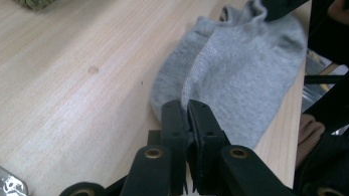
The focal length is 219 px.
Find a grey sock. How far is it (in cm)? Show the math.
Location: (236, 78)
Edge pixels: (179, 42), (281, 99)
Span in the image = √((281 − 179)² + (99 − 42)²) = 117 px
Real span ≈ 8.6 cm
Depth = focal length × real span / span in the image = 219 × 8.6 / 117 = 16.1 cm
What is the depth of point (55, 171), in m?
0.103
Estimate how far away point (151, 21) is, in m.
0.169
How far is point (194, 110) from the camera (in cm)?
9.5
